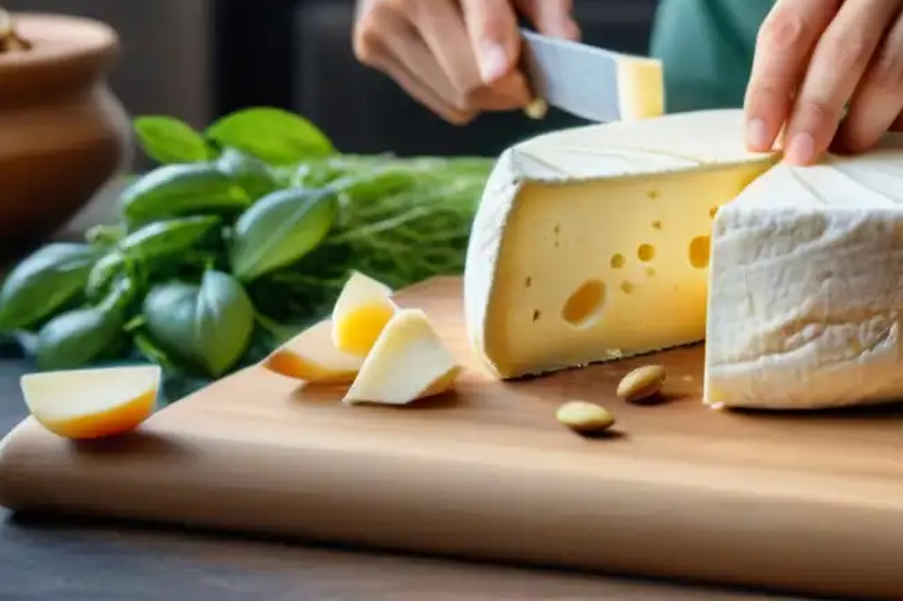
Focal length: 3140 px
Roughly how long would you say the apple slice near <93, 399> is? (in metres) Reply in plain English. -> The longest measurement of the apple slice near <93, 399> is around 0.06 m.
what is distance of the apple slice near <93, 399> to the camera
(in metres) Reply in plain English. -> The camera is separated from the apple slice near <93, 399> by 1.36 m.
The knife near <592, 79> — depth? (in metres) Reply in plain English. -> The depth of the knife near <592, 79> is 1.61 m.
